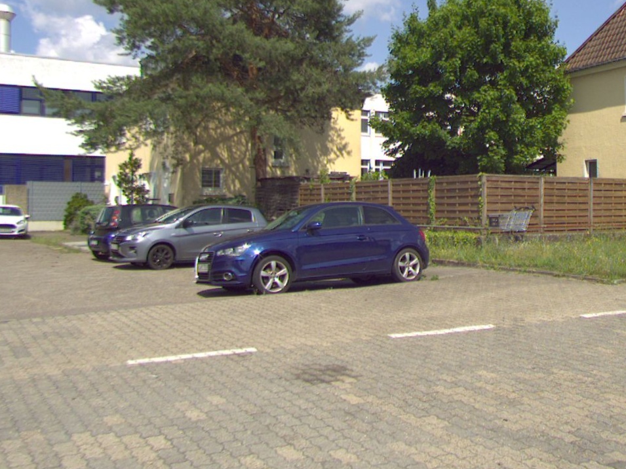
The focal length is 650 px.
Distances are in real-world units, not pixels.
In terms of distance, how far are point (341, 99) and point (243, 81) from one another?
11.4 feet

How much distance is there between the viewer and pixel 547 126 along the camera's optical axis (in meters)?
24.2

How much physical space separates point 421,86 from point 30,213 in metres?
23.2

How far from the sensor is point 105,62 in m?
42.9

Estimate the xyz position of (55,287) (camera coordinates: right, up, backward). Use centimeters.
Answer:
(-420, -82, -1174)

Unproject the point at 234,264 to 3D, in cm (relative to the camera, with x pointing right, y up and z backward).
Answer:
(-109, -41, -973)

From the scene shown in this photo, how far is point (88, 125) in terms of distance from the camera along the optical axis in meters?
22.0

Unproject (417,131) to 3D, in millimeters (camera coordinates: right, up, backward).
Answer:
(4046, 3832, -24709)

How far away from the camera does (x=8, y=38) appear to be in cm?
5143

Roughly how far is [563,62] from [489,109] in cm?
503

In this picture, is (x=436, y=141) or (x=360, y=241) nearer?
(x=360, y=241)

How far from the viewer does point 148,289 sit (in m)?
11.3

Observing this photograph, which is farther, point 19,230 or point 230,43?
point 19,230

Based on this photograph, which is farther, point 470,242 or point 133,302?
point 470,242

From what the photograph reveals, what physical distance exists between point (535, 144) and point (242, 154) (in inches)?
461

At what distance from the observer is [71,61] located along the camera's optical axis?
138 ft

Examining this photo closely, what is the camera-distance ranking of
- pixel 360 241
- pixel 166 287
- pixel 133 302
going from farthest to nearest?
pixel 166 287 → pixel 360 241 → pixel 133 302

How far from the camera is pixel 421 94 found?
2462cm

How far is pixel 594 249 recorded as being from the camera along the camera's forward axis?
1283cm

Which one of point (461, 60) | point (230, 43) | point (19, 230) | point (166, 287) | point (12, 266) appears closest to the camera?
point (166, 287)

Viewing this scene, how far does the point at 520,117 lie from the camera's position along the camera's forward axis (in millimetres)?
22361

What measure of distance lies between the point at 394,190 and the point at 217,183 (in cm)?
1092

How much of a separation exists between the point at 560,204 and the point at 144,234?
32.4ft
